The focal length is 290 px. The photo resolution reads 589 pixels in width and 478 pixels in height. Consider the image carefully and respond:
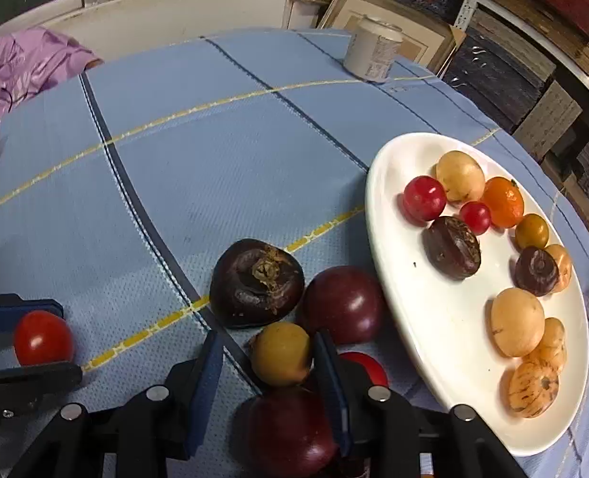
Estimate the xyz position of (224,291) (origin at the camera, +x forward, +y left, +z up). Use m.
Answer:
(0.129, 0.032, -0.024)

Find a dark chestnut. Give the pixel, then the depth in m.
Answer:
(255, 282), 0.131 m

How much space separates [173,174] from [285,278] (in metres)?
0.111

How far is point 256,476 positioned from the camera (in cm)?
9.8

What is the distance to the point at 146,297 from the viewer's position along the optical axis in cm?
13.4

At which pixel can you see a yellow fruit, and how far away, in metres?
(281, 353), 0.112 metres

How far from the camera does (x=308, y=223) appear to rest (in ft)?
0.601

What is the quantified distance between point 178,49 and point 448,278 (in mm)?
374

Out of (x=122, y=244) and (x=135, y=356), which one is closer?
(x=135, y=356)

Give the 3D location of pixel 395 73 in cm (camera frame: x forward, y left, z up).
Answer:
(40.8, -17.2, 27.5)

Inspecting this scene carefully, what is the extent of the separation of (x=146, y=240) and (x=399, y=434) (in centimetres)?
15.4

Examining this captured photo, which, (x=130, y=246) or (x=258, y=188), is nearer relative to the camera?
(x=130, y=246)

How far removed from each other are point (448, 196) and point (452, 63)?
1.214 meters

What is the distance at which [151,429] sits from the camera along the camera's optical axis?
55mm

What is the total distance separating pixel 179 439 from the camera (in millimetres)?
58

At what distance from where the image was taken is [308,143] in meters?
0.231

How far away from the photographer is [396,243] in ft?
0.565

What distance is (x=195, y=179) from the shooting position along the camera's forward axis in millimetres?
184

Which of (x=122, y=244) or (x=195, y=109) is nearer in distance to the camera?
(x=122, y=244)
